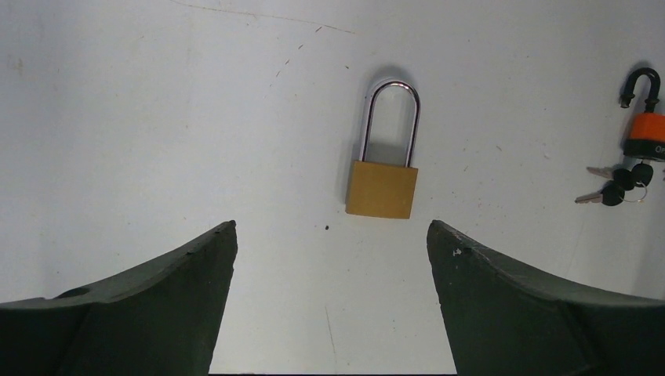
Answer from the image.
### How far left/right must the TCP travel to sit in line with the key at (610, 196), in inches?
11.2 in right.

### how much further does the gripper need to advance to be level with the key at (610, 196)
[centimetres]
13.3 cm.

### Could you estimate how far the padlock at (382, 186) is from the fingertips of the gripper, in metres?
0.138 m.

